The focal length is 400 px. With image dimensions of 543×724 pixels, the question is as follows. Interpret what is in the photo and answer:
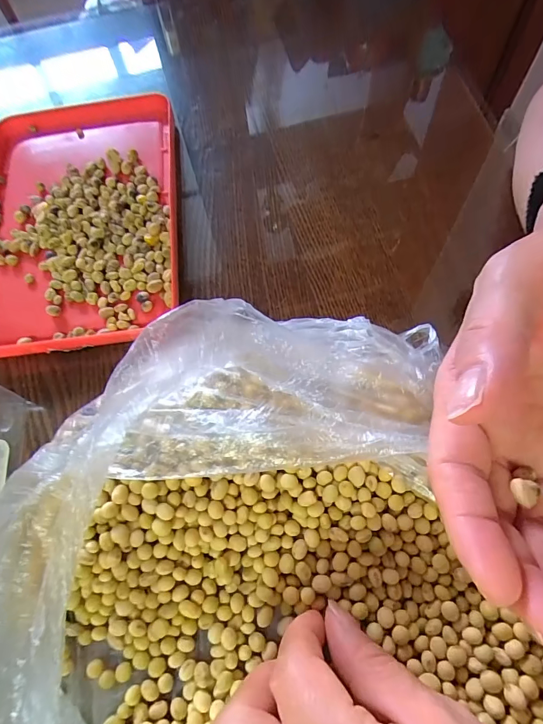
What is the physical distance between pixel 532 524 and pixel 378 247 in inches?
7.45

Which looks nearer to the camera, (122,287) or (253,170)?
(122,287)

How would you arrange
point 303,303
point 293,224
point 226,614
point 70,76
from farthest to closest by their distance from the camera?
point 70,76, point 293,224, point 303,303, point 226,614

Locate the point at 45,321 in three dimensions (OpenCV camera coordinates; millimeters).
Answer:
(-142, -25, 253)

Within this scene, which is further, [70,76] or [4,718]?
[70,76]

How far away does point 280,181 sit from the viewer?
29.6 cm

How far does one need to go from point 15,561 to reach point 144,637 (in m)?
0.076

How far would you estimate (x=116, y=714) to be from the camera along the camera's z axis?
16.3cm

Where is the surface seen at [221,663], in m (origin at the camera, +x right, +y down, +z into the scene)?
(-0.022, 0.137, 0.169)

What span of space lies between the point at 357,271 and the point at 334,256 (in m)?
0.019

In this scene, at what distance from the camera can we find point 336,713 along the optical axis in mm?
108

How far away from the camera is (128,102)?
0.324 metres

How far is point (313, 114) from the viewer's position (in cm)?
134.3

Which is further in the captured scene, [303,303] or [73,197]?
[73,197]

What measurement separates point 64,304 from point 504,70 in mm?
1357

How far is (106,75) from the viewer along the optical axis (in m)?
0.970

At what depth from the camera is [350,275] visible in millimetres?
261

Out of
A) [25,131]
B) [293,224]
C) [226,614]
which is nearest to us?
[226,614]

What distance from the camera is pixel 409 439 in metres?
0.170

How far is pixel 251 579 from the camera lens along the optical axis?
0.183 m

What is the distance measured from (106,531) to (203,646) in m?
0.071

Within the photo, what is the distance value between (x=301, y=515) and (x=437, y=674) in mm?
83

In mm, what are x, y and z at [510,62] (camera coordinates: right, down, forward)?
(621, -771, 1102)
